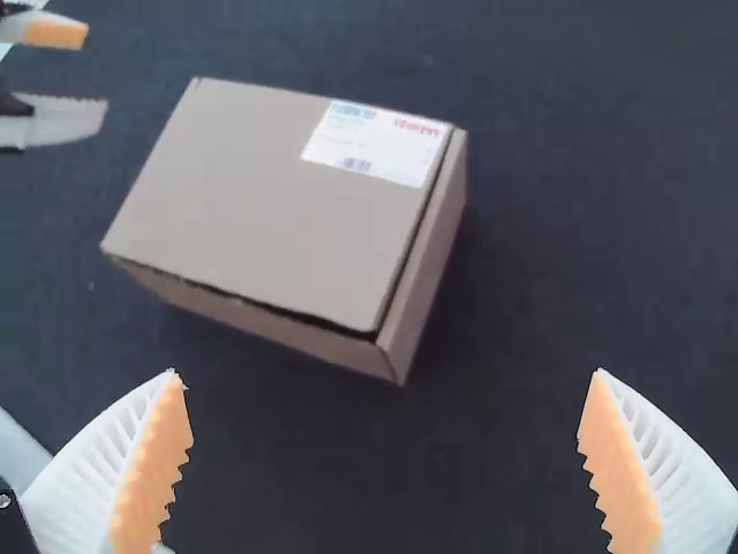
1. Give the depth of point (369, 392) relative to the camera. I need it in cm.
38.1
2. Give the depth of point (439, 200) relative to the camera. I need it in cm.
32.5
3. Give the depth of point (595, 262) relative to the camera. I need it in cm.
39.0
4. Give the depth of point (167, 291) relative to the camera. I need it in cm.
37.5
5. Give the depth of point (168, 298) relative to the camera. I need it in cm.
39.5
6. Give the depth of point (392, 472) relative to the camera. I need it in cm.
36.3
